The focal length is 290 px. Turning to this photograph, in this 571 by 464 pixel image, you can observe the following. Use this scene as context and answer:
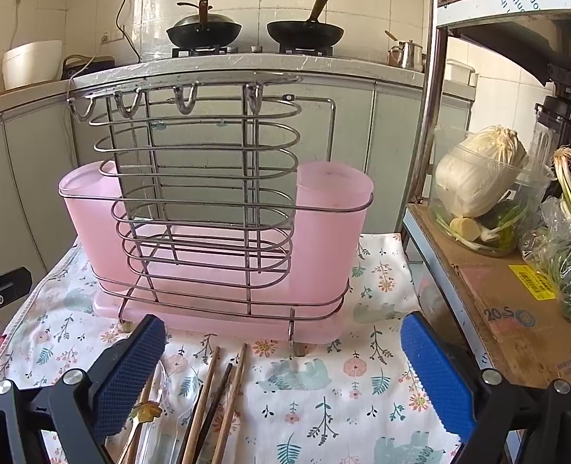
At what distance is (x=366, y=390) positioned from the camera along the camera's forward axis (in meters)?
0.231

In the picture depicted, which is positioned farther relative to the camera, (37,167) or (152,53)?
(152,53)

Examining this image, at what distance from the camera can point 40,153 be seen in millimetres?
766

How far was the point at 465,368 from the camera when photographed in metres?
0.069

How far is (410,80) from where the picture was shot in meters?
0.820

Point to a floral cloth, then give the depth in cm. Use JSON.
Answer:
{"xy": [354, 398], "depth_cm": 22.4}

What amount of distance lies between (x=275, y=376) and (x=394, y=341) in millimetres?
128

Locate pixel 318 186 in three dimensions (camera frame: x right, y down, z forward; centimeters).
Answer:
(2.3, -3.2, 20.1)

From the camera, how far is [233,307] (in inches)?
10.71

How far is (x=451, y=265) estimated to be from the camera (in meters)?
0.366

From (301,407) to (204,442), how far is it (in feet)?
0.289

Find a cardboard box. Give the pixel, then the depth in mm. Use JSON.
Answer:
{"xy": [519, 322], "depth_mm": 256}

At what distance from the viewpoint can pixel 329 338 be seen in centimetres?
26.0

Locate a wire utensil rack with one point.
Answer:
(206, 183)

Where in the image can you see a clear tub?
[481, 183]

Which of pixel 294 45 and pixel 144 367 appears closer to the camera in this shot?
pixel 144 367

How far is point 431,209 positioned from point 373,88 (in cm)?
57.2

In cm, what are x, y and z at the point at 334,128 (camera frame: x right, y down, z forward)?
(16.4, -34.8, 93.5)

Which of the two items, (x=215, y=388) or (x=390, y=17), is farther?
(x=390, y=17)

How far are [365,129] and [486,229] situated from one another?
2.133 feet

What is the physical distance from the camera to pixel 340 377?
24.8 centimetres
